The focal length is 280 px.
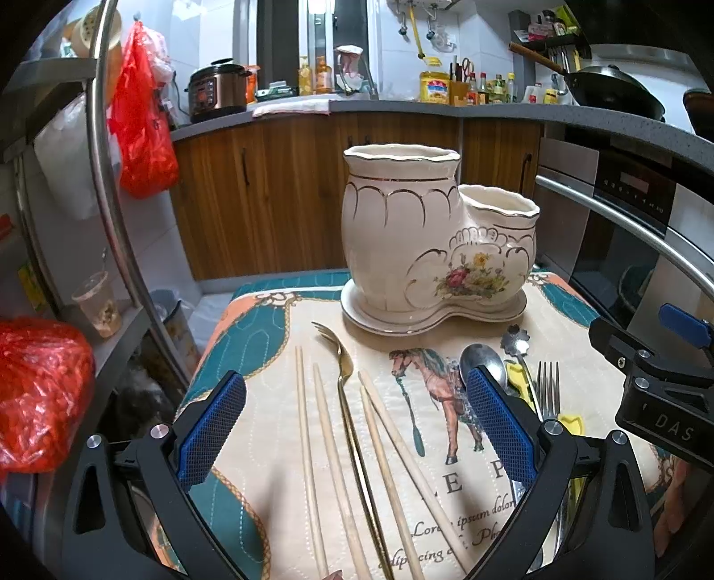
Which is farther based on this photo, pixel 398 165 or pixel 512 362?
pixel 512 362

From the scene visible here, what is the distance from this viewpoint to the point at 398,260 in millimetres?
181

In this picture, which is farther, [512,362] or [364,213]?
[512,362]

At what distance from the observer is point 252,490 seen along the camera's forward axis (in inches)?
4.97

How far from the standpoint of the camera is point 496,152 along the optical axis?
0.69m

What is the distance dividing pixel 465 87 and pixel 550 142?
889 millimetres

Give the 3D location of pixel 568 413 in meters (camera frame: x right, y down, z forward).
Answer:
(0.163, 0.091, 0.151)

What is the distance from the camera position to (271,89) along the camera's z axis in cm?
117.4

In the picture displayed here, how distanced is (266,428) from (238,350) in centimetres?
8.2

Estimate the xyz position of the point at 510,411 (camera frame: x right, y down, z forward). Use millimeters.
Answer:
(51, 39, 76)

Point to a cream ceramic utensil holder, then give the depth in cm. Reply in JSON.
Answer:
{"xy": [429, 241], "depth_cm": 17.3}

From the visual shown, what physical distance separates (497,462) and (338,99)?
157.8 cm

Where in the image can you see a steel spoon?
(484, 362)

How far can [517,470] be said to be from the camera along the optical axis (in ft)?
0.20

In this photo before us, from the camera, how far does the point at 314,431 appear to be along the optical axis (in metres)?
0.17

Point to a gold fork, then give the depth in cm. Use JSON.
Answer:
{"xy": [344, 379], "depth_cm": 20.2}

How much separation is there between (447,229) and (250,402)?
0.610 ft

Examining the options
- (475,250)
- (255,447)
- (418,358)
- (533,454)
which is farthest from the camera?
(418,358)

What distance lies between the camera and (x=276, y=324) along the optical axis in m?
0.25

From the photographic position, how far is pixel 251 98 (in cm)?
117.5
